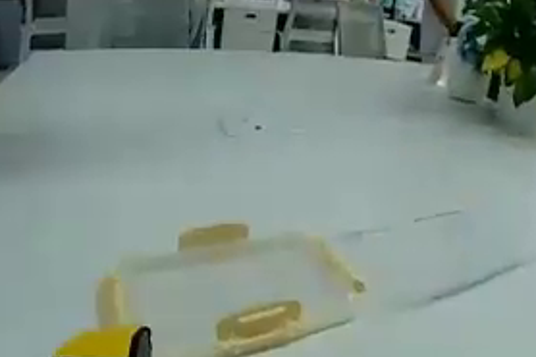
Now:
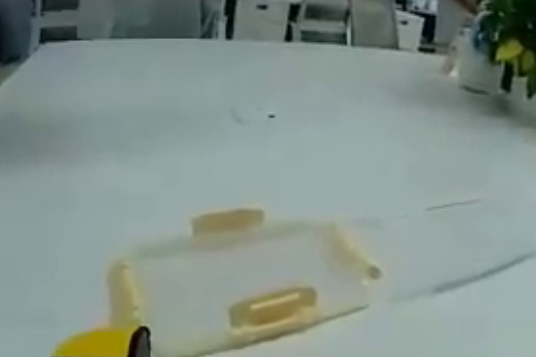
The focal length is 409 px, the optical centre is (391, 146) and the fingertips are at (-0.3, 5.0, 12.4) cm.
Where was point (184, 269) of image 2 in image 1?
[171, 282]
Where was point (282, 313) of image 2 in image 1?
[268, 326]
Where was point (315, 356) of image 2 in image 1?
out of view
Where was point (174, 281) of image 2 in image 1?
[161, 295]
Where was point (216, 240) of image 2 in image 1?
[203, 253]
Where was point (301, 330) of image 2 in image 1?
[286, 344]
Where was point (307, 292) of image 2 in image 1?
[292, 306]
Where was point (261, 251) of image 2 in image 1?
[247, 265]
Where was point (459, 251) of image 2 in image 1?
[446, 262]
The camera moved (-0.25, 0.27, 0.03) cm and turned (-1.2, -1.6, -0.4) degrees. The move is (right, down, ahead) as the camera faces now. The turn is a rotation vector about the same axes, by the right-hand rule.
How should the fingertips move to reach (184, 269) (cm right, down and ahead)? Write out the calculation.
Same point in image 1: (171, 282)
Lens distortion: too large to triangulate
Estimated depth ≈ 27.4 cm
Right of the camera ≈ -15.9 cm
Down from the camera ≈ 9.4 cm
Offset = (right, down, depth) - fingertips = (-15.9, 9.4, 27.4) - (-0.3, 5.0, 12.4) = (-15.6, 4.4, 15.0) cm
Would closing now pinch that exact spot? no
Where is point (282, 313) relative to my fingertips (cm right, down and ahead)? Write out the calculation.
Same point in image 1: (268, 326)
Lens distortion: too large to triangulate
Estimated depth ≈ 23.9 cm
Right of the camera ≈ -7.0 cm
Down from the camera ≈ 10.7 cm
Offset = (right, down, depth) - fingertips = (-7.0, 10.7, 23.9) - (-0.3, 5.0, 12.4) = (-6.7, 5.7, 11.5) cm
Would closing now pinch that exact spot? no
